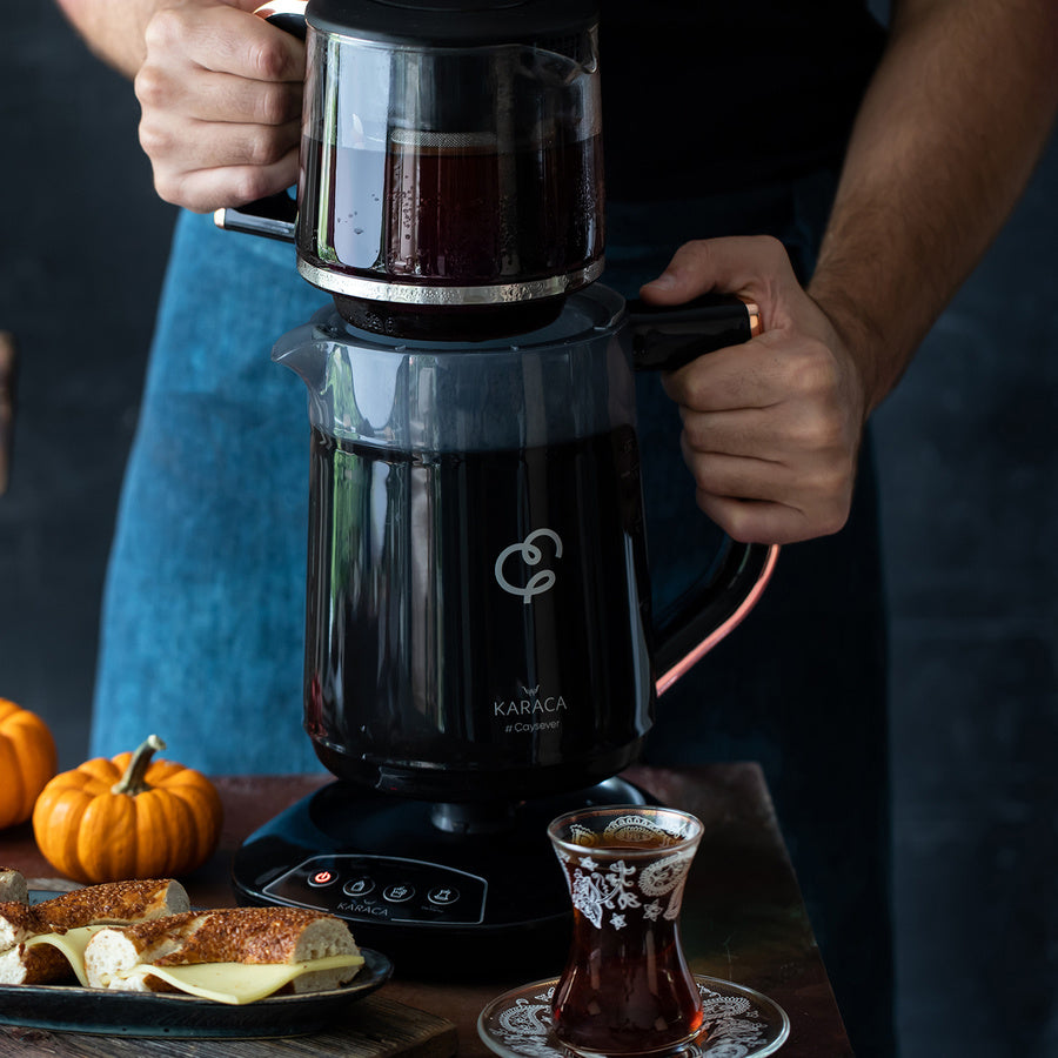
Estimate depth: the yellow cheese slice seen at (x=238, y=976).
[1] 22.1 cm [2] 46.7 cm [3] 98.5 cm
[3] 98.5 cm
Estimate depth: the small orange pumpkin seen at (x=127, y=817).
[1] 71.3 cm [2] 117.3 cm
[2] 117.3 cm
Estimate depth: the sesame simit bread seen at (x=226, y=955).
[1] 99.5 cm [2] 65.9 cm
[1] 99.5 cm
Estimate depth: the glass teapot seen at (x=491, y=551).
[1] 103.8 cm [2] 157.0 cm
[1] 103.8 cm
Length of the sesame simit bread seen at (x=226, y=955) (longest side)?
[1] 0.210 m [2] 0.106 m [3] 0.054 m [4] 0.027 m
[2] 0.106 m
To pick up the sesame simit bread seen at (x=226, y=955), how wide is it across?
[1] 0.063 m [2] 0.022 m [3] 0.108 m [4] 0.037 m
[4] 0.037 m
